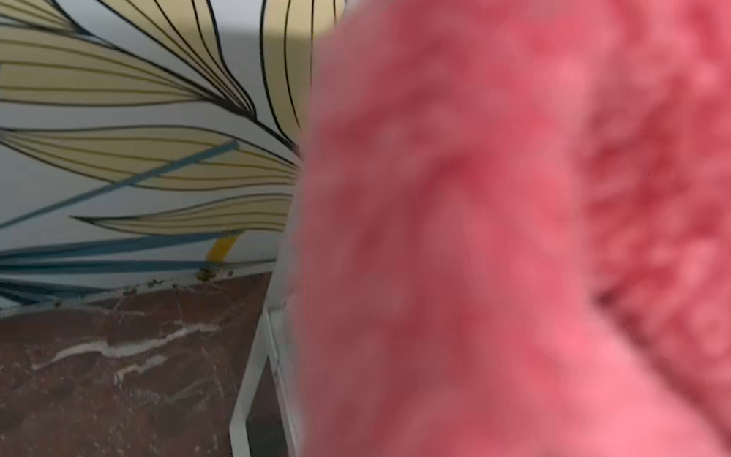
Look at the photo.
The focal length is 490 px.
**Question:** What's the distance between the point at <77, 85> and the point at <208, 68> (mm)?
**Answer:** 79 millimeters.

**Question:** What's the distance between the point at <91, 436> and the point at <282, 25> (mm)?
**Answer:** 310 millimeters.

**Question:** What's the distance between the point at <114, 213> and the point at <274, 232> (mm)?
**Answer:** 148 millimeters.

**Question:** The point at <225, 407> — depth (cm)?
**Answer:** 43.1 centimeters.

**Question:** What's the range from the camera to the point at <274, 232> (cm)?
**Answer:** 51.4 centimeters.

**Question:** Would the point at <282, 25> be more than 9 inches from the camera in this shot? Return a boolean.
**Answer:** True

